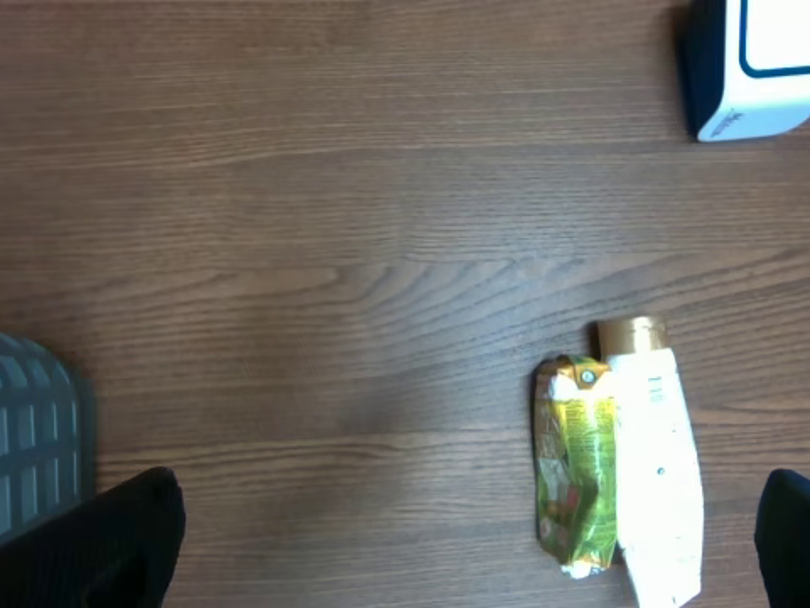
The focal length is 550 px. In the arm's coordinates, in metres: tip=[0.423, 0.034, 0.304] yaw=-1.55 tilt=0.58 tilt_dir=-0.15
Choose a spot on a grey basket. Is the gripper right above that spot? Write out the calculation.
Grey basket: at (7, 429)
Spot straight below the gripper: (412, 398)
Error right in the image ≈ -0.211 m
Error up in the image ≈ -0.012 m
Image right, in the arm's axes = (cos(yaw), sin(yaw)) = (cos(-1.55), sin(-1.55)) = (0.021, -1.000)
Image up, in the arm's axes = (-sin(yaw), cos(yaw)) = (1.000, 0.021)
Move = error right × image right + error up × image up = -0.211 × (0.021, -1.000) + (-0.012) × (1.000, 0.021) = (-0.016, 0.211) m
Goal = tip + move = (0.423, 0.034) + (-0.016, 0.211) = (0.407, 0.245) m
Length of the move = √((-0.016)² + 0.211²) = 0.212 m
Lined up (within 0.02 m)? 0.212 ≥ 0.02, so no
